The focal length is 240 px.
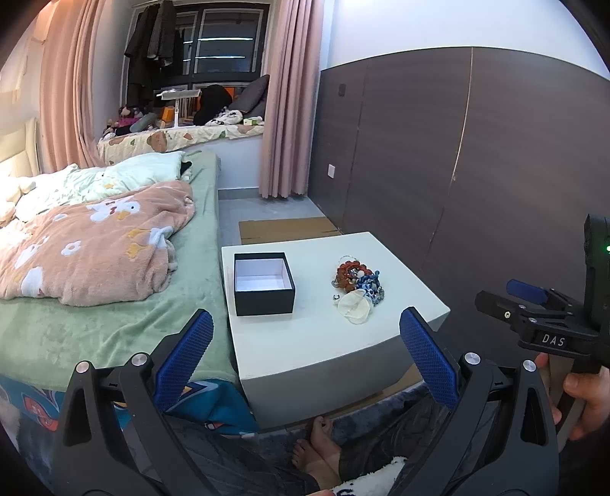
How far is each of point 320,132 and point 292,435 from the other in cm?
197.4

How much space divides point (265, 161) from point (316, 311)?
1611 mm

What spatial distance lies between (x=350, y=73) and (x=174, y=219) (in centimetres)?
143.3

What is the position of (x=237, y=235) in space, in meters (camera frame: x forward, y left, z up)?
(1.507, 0.446, 0.059)

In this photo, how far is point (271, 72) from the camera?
1442mm

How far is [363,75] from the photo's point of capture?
1.142m

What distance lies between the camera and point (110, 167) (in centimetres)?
86.7

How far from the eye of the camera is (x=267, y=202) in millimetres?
2023

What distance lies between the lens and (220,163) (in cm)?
173.7

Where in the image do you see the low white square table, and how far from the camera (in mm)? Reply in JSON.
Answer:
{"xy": [317, 355], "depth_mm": 346}

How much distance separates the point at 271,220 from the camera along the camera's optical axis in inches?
68.02

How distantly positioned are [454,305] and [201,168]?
4.790 feet

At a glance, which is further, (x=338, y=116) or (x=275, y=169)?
(x=275, y=169)

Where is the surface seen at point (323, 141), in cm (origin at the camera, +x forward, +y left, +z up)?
(176.9, -14.4, 83.4)

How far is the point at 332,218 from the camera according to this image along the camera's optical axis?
5.777ft

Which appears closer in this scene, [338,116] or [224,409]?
[224,409]

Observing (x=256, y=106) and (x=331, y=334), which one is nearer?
(x=331, y=334)

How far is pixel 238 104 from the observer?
6.176ft
